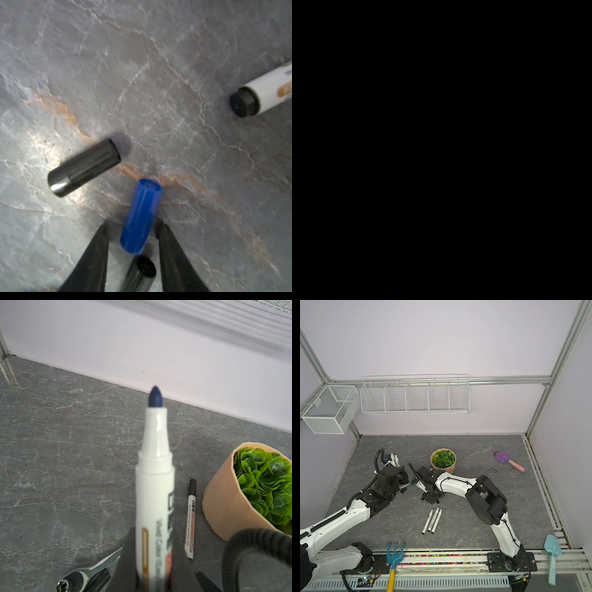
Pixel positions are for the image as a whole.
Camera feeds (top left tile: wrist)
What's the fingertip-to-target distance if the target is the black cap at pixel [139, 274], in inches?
0.8 inches
